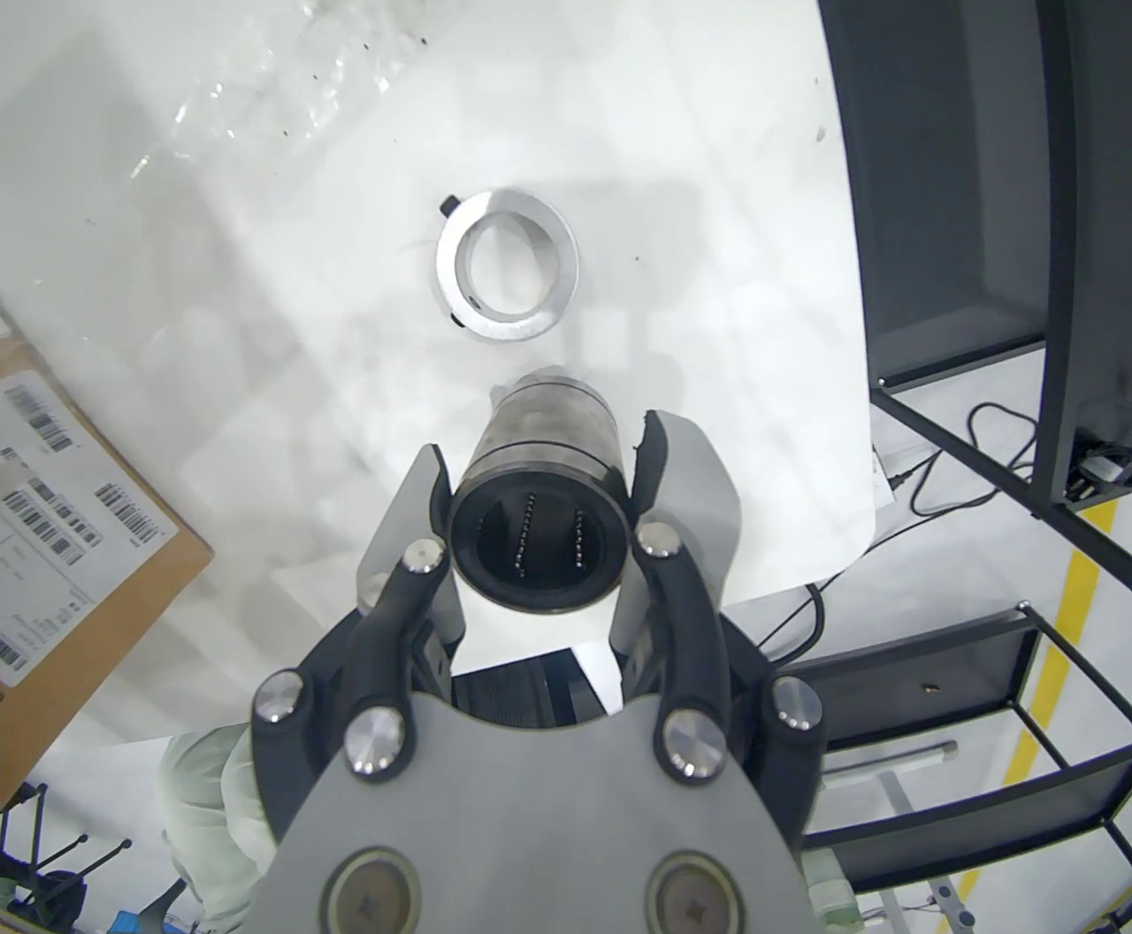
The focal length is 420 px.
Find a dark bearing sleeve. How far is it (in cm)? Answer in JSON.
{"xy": [543, 531], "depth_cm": 11.5}
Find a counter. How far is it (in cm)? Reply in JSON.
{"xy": [267, 265], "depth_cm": 16.1}
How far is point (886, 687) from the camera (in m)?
1.060
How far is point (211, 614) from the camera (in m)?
0.262
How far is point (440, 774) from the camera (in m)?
0.054
